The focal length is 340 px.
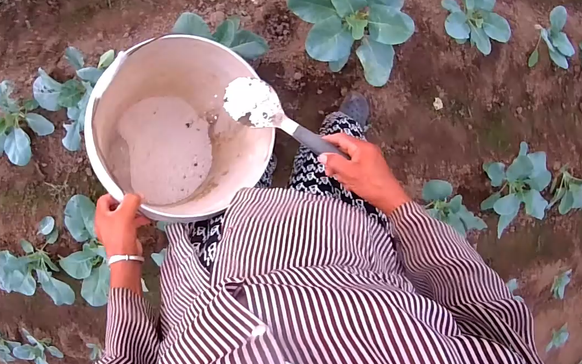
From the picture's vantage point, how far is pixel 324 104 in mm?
1173

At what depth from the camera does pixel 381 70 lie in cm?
97.2

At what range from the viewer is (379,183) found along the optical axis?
1.383ft

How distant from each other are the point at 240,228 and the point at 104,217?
0.668ft

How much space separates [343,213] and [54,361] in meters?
2.059

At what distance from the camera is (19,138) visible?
0.936 metres

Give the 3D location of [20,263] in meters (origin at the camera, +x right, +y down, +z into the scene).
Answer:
(-1.136, 0.333, 1.049)

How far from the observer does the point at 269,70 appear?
43.05 inches

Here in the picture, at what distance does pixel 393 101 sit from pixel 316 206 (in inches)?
34.03

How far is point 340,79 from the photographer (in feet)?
3.657

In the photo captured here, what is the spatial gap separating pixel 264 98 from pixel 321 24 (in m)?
0.523

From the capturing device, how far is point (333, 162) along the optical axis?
458 mm

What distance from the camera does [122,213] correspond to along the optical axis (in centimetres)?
41.7

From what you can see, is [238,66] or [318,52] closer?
[238,66]

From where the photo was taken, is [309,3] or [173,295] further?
[309,3]

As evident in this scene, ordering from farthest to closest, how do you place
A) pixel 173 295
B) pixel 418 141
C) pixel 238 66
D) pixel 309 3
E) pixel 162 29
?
pixel 418 141, pixel 162 29, pixel 309 3, pixel 238 66, pixel 173 295

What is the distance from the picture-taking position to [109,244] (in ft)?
1.319

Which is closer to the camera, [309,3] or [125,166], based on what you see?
[125,166]

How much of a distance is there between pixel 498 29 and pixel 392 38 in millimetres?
419

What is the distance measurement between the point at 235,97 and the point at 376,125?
2.674ft

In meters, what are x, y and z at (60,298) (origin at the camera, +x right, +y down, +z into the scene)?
(-1.016, 0.513, 1.171)

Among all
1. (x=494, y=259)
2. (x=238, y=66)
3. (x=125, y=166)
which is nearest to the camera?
(x=238, y=66)

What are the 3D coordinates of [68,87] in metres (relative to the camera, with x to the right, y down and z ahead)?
(-0.688, -0.316, 0.863)
